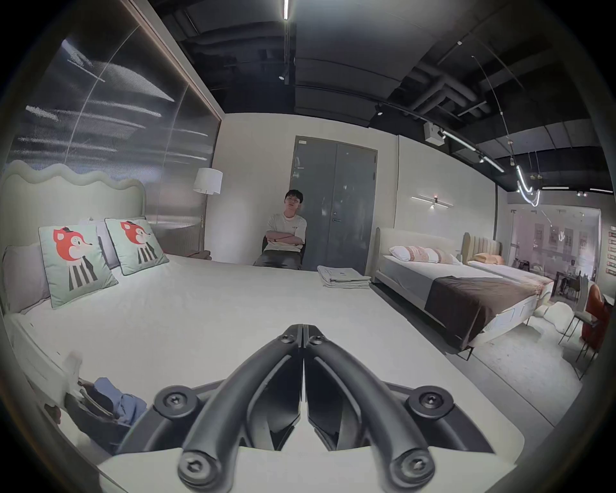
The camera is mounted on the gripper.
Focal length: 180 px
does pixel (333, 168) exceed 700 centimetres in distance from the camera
no

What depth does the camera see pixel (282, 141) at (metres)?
2.654 metres

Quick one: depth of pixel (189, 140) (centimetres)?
182.8 centimetres

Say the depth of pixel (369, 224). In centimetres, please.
296.9 centimetres

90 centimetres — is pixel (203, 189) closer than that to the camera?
no

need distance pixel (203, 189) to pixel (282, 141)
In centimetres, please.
151.1 centimetres

